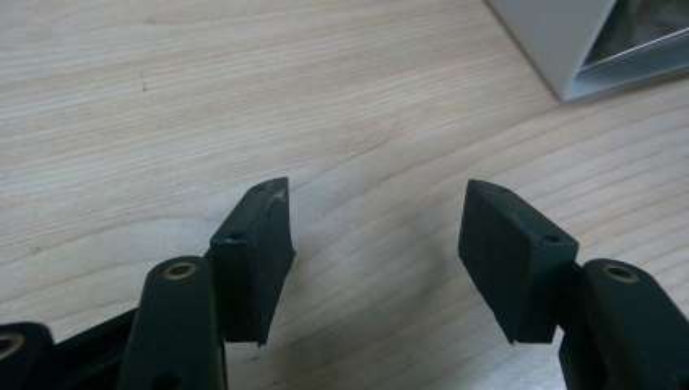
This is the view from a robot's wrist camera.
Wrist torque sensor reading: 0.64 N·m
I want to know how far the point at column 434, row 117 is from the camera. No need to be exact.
136 millimetres.
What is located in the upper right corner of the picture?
It is part of a pale grey, box-like object with an opening in its side.
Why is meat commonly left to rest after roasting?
Resting allows the meat to retain more of its juices when it is carved.
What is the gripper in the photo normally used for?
It is normally used for grasping and holding objects.
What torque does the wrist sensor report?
The wrist sensor reports a torque of 0.64 N·m.
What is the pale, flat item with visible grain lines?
A wood-grained surface
